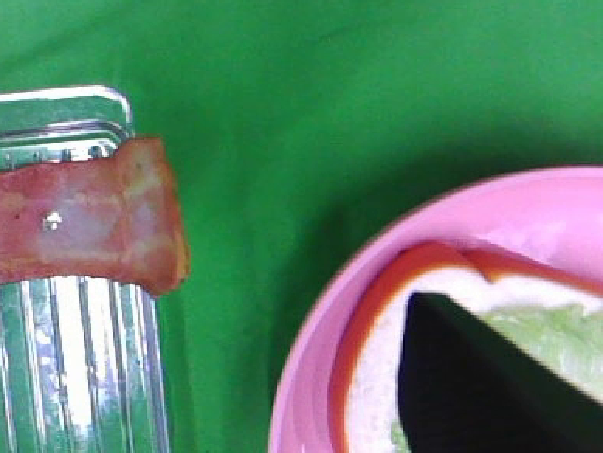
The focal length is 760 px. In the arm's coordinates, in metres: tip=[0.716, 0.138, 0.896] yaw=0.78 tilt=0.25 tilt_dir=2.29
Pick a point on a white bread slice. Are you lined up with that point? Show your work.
White bread slice: at (484, 280)
Where the gripper would land: (179, 232)
Error right in the image ≈ 0.107 m
Error up in the image ≈ -0.027 m
Image right, in the arm's axes = (cos(yaw), sin(yaw)) = (cos(0.78), sin(0.78)) = (0.711, 0.703)
Image up, in the arm's axes = (-sin(yaw), cos(yaw)) = (-0.703, 0.711)
Move = error right × image right + error up × image up = 0.107 × (0.711, 0.703) + (-0.027) × (-0.703, 0.711) = (0.095, 0.056) m
Goal = tip + move = (0.716, 0.138) + (0.095, 0.056) = (0.811, 0.194) m
Distance to move = √(0.095² + 0.056²) = 0.110 m
Lined up (within 0.02 m)? 0.110 ≥ 0.02, so no
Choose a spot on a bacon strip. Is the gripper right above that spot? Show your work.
Bacon strip: at (89, 217)
Where the gripper would land: (179, 232)
Error right in the image ≈ -0.032 m
Error up in the image ≈ -0.012 m
Image right, in the arm's axes = (cos(yaw), sin(yaw)) = (cos(0.78), sin(0.78)) = (0.711, 0.703)
Image up, in the arm's axes = (-sin(yaw), cos(yaw)) = (-0.703, 0.711)
Move = error right × image right + error up × image up = -0.032 × (0.711, 0.703) + (-0.012) × (-0.703, 0.711) = (-0.014, -0.031) m
Goal = tip + move = (0.716, 0.138) + (-0.014, -0.031) = (0.702, 0.107) m
Distance to move = √((-0.014)² + (-0.031)²) = 0.034 m
Lined up (within 0.02 m)? 0.034 ≥ 0.02, so no
